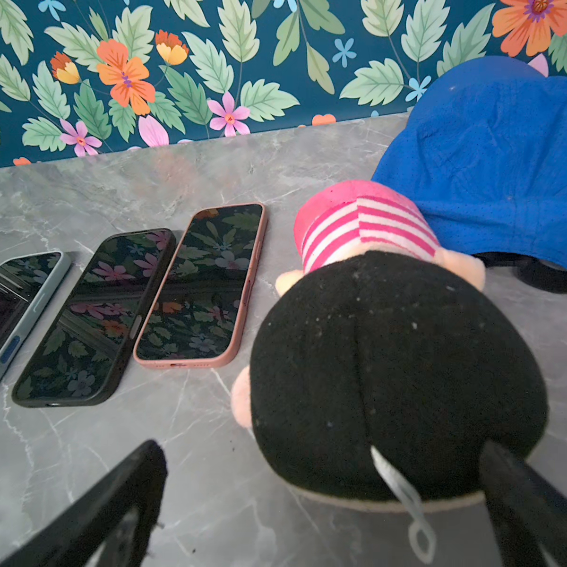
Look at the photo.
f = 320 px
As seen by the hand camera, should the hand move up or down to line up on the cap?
up
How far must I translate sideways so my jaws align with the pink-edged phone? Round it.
left by 9 centimeters
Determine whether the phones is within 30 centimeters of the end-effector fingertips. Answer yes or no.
yes
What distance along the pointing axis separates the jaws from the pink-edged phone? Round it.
around 16 centimeters
